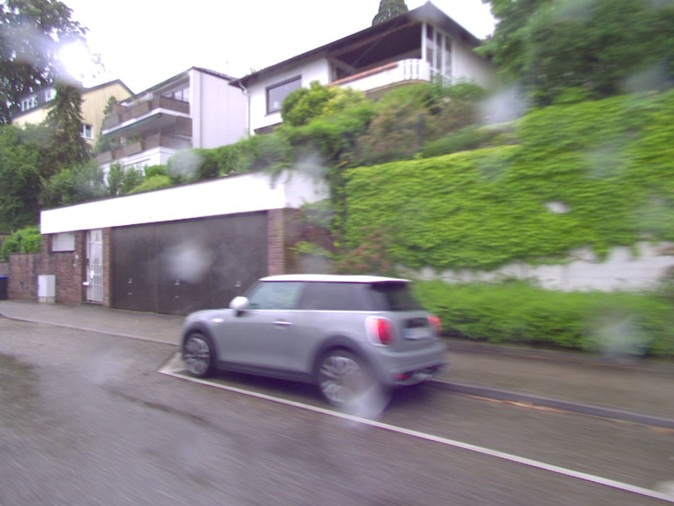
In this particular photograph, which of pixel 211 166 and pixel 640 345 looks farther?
pixel 211 166

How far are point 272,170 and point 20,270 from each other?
16158 mm

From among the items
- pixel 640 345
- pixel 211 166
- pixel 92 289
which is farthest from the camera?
pixel 92 289

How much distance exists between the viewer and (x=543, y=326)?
7908 mm

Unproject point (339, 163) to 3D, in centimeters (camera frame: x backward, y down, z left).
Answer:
(-1346, -233, -5)

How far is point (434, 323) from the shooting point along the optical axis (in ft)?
19.7

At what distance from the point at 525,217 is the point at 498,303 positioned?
2.19 metres

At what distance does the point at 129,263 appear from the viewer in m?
16.0

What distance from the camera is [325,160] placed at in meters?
13.1

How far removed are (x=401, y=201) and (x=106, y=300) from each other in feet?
36.1

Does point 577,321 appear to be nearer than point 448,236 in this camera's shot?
Yes

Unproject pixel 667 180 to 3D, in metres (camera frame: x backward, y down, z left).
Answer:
(-8.47, -1.14, -5.39)

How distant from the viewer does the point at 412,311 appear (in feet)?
18.8

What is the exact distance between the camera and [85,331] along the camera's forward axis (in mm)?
12657

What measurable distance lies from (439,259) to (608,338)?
14.0ft

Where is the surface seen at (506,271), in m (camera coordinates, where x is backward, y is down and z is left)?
(-10.22, 0.35, -3.38)

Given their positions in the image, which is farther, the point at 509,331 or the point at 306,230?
the point at 306,230

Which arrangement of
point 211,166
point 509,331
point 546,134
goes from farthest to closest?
point 211,166 > point 546,134 > point 509,331

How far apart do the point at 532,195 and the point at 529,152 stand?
818 millimetres

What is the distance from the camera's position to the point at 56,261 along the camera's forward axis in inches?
755

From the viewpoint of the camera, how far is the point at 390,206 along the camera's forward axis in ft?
38.8

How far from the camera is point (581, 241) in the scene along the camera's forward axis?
9313mm

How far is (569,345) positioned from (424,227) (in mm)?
4190
